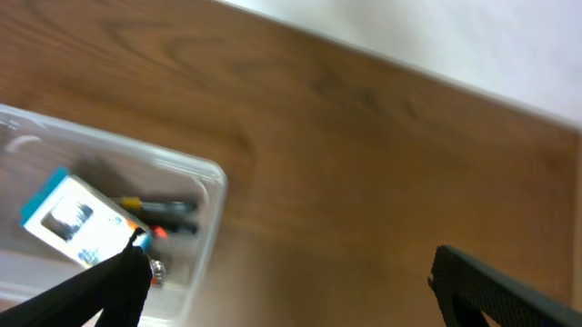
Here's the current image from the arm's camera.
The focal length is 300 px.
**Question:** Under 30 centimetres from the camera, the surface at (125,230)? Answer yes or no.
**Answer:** no

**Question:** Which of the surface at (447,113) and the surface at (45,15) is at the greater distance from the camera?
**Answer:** The surface at (447,113) is further away.

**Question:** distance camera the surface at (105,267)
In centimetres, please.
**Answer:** Roughly 7.7 centimetres from the viewpoint.

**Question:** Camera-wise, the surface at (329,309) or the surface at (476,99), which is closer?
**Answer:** The nearer one is the surface at (329,309).

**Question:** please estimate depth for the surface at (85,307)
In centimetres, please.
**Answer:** I'd estimate 6.9 centimetres.

